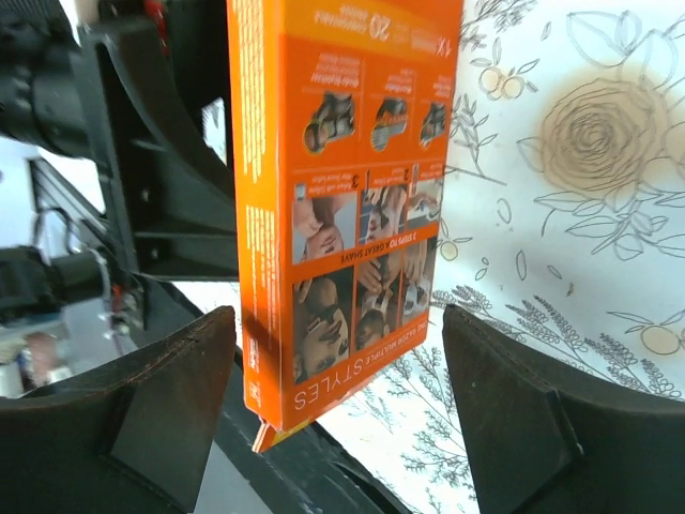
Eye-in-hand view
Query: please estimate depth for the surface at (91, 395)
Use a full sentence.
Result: The surface at (91, 395) sits 7.0 cm from the camera.
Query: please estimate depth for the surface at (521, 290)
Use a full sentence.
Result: The surface at (521, 290) sits 18.4 cm from the camera.
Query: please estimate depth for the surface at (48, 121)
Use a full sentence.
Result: The surface at (48, 121) sits 17.9 cm from the camera.
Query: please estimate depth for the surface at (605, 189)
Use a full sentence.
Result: The surface at (605, 189) sits 15.4 cm from the camera.
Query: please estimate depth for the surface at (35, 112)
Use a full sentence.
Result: The surface at (35, 112) sits 17.8 cm from the camera.
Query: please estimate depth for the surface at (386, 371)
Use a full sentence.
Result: The surface at (386, 371) sits 24.9 cm from the camera.
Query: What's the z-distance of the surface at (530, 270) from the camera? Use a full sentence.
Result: By my estimate, the surface at (530, 270) is 17.9 cm from the camera.
